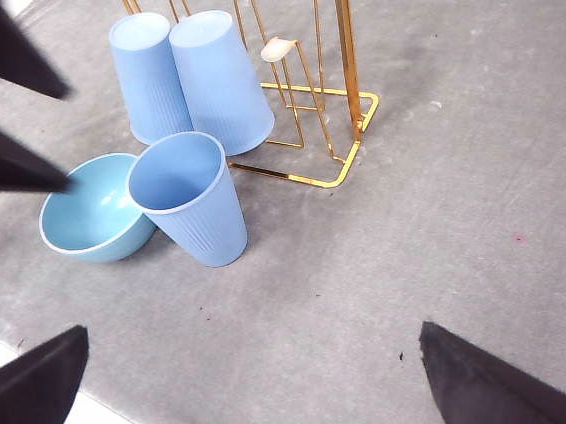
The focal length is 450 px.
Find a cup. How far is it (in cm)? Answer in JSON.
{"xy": [180, 182], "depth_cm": 39.0}
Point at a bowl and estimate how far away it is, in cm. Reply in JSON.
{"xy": [91, 222], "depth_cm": 47.6}
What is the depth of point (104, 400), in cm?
37.6
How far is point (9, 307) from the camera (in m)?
0.464
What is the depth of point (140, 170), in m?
0.361
